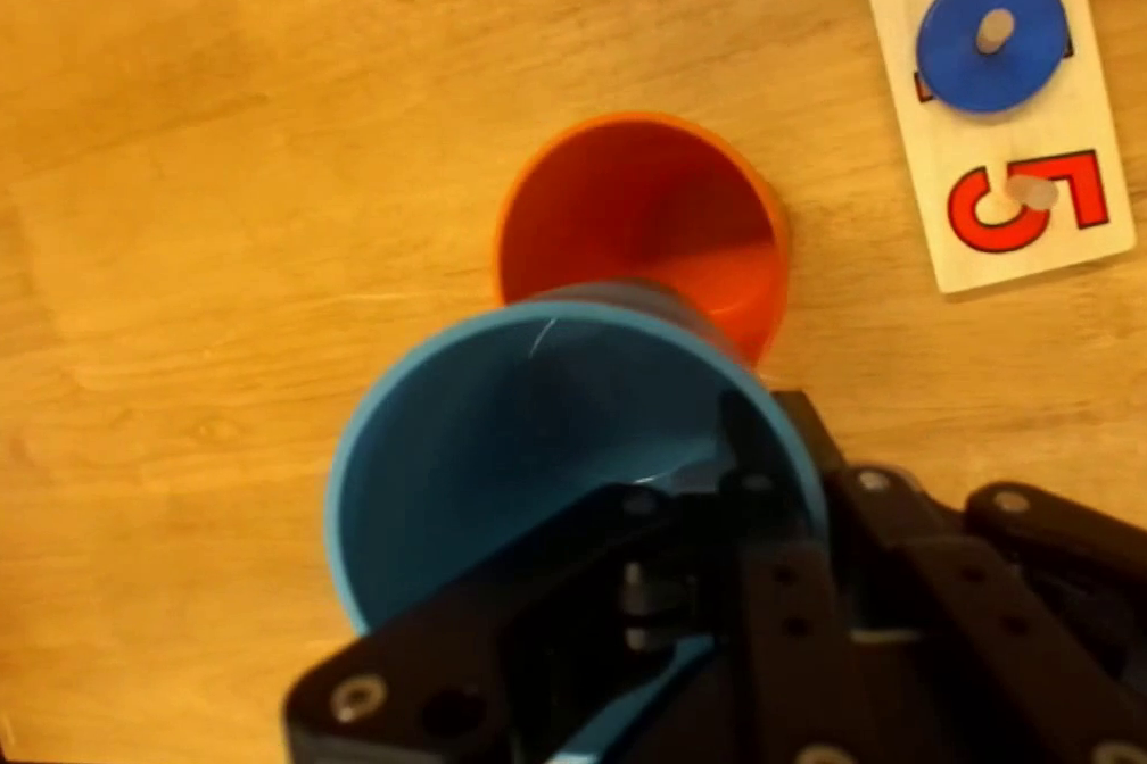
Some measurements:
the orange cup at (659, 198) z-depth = 27.9 cm
